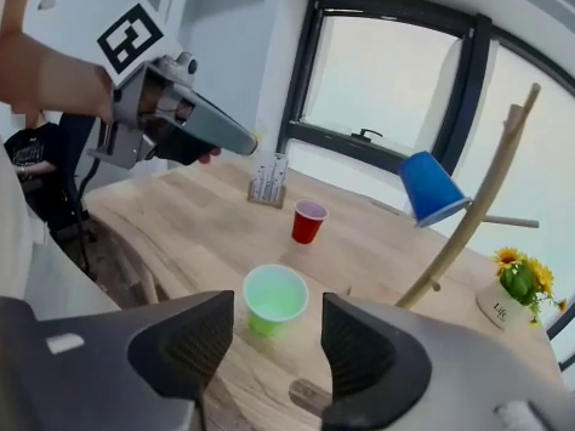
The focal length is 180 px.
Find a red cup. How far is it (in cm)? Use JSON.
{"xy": [306, 220], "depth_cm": 35.8}
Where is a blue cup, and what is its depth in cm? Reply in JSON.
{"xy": [436, 197], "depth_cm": 15.8}
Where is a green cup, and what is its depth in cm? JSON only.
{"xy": [273, 291], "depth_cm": 22.5}
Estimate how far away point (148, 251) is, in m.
0.282
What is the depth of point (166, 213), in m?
0.388
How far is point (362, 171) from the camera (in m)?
0.994
